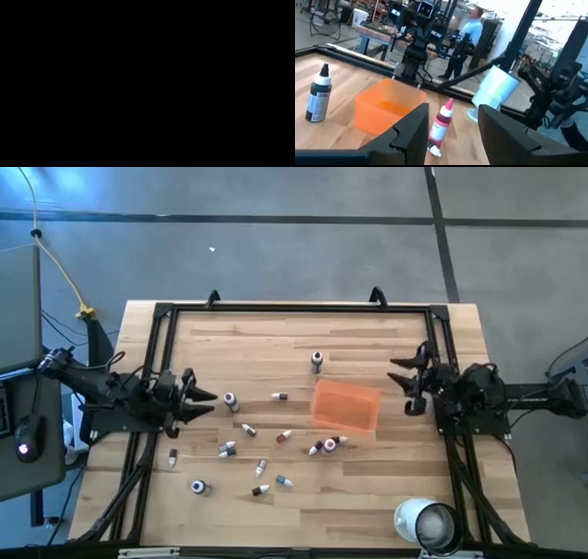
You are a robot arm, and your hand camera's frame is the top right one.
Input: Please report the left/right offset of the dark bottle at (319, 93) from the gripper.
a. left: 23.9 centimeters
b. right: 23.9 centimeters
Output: a
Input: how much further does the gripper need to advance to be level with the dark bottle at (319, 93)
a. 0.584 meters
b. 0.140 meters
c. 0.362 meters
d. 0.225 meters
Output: d
